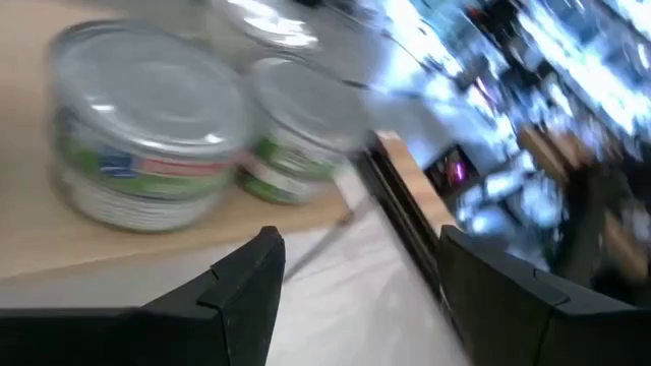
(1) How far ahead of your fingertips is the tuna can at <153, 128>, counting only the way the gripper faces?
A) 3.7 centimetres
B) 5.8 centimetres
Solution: A)
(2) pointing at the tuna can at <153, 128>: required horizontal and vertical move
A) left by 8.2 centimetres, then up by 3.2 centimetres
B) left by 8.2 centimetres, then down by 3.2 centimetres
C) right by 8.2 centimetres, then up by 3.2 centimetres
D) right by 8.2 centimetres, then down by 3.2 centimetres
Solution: A)
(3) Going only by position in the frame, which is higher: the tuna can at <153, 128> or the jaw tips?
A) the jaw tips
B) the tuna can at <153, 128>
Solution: B)
